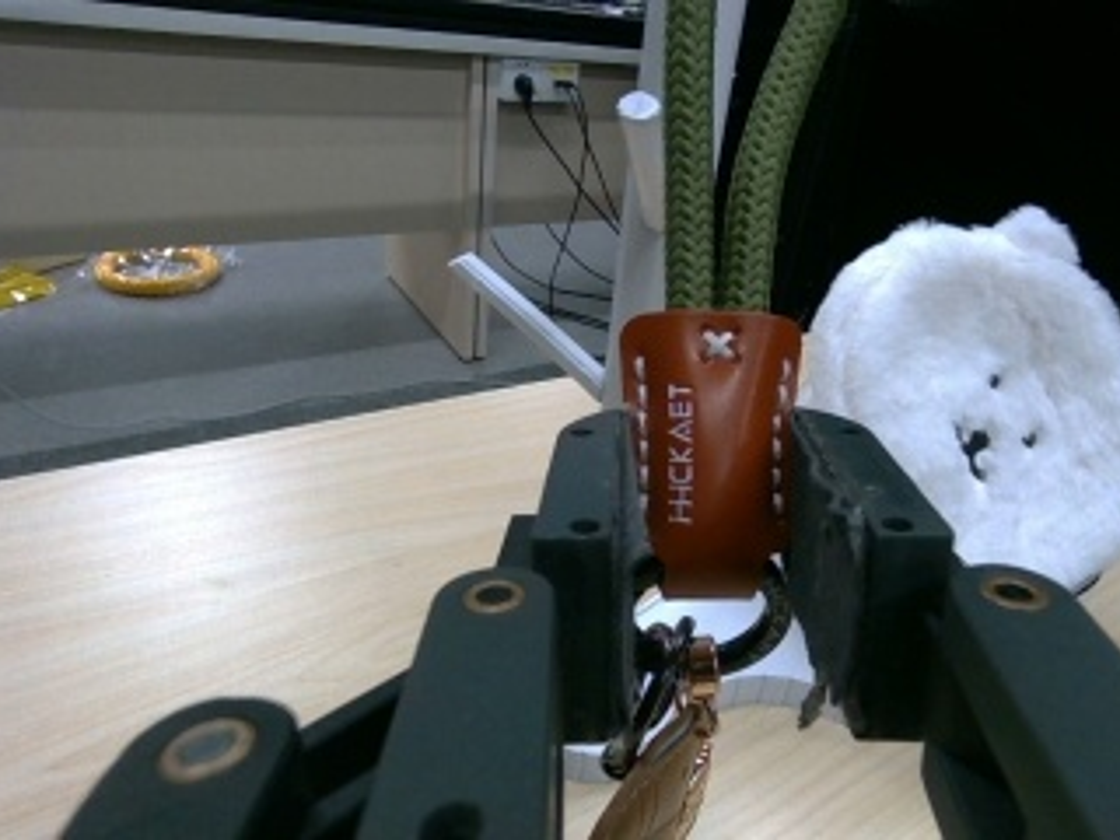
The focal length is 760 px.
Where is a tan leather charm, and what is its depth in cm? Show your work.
Pixel: (708, 362)
Endpoints: (710, 313), (710, 596)
Apparent span = 596 - 313 = 283 px
True span ≈ 3.9 cm
Depth = focal length × true span / apparent span = 760 × 3.9 / 283 = 10.5 cm
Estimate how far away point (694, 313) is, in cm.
10.2
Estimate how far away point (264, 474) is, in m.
0.361
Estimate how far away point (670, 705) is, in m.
0.091
